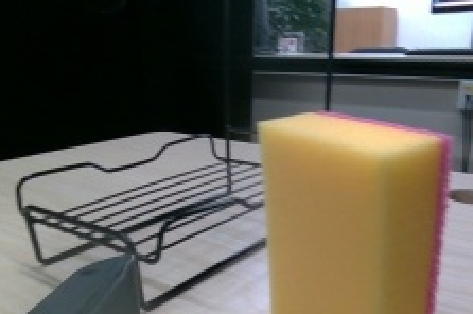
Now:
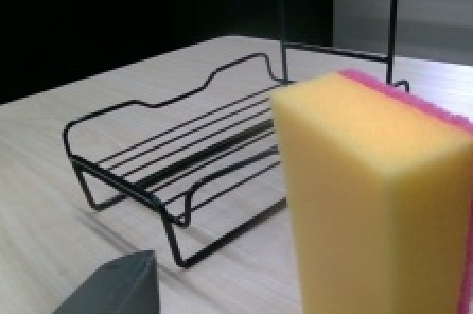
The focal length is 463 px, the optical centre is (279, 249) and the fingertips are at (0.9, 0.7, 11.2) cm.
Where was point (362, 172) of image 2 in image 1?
[355, 159]
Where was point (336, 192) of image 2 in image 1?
[326, 189]
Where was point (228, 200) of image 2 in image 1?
[180, 255]
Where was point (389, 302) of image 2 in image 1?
[377, 279]
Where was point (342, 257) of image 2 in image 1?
[328, 253]
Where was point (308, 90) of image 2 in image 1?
[292, 120]
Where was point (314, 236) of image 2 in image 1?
[296, 244]
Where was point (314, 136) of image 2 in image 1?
[308, 144]
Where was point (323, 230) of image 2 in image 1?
[307, 234]
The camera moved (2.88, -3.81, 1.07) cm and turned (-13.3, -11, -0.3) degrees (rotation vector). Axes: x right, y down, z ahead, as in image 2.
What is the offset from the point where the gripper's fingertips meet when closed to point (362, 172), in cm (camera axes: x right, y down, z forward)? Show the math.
In image 1: (355, 159)
Lens distortion: small
Without the rotation = (355, 159) rotated by (13.3, 11, 0.3) degrees = (462, 32)
Disparity in y = 32 - 172 = -140 px
Pixels from centre = 32 - 249 = -217 px
Depth = (focal length · move down - pixels from centre · move ahead) / disparity = (463 · (-3.81) - (-217) · 1.07) / (-140) = (-1764.03 - (-232.19)) / (-140) = -1531.84 / (-140) = 10.9 cm
Right of the camera = (x - centre x) · depth / focal length = (362 - 279) · 10.9 / 463 = 2.0 cm
Down from the camera = (y - centre y) · depth / focal length = (172 - 249) · 10.9 / 463 = -1.8 cm
From the fingertips = (right, down, depth) - fingertips = (2.0, -1.8, 10.9) - (0.9, 0.7, 11.2) = (1.1, -2.5, -0.3) cm
Is that point where the fingertips would close? no
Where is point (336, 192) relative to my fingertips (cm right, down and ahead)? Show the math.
In image 1: (326, 189)
Lens distortion: small
Without the rotation = (326, 189) rotated by (13.3, 11, 0.3) degrees = (426, 69)
Disparity in y = 69 - 192 = -123 px
Pixels from centre = 69 - 249 = -180 px
Depth = (focal length · move down - pixels from centre · move ahead) / disparity = (463 · (-3.81) - (-180) · 1.07) / (-123) = (-1764.03 - (-192.6)) / (-123) = -1571.43 / (-123) = 12.8 cm
Right of the camera = (x - centre x) · depth / focal length = (336 - 279) · 12.8 / 463 = 1.6 cm
Down from the camera = (y - centre y) · depth / focal length = (192 - 249) · 12.8 / 463 = -1.6 cm
From the fingertips = (right, down, depth) - fingertips = (1.6, -1.6, 12.8) - (0.9, 0.7, 11.2) = (0.7, -2.3, 1.6) cm
Is that point where the fingertips would close? no
